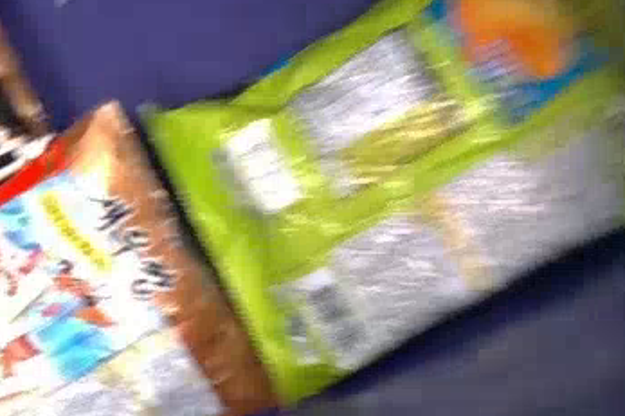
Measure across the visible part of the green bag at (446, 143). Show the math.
Physical span ≈ 14.5 cm
Opposite edges: (377, 5), (515, 278)
Span in pixels = √((515 - 377)² + (278 - 5)²) = 306 px
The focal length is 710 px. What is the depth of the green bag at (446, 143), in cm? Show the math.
Distance from the camera = focal length · physical span / span in pixels = 710 · 14.5 / 306 = 33.6 cm
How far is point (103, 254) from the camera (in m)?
0.324
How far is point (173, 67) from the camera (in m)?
0.373
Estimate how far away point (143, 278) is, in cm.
33.2
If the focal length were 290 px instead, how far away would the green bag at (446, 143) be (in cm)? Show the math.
Distance from the camera = focal length · physical span / span in pixels = 290 · 14.5 / 306 = 13.7 cm
